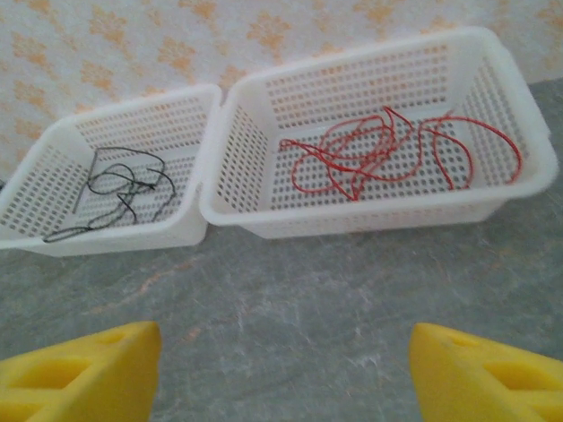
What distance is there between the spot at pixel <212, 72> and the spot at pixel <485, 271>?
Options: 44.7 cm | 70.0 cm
44.7 cm
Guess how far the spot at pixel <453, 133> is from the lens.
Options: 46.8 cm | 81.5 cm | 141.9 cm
46.8 cm
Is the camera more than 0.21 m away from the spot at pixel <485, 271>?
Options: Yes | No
Yes
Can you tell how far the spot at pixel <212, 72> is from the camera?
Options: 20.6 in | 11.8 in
20.6 in
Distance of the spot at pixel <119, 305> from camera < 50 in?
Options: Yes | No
Yes
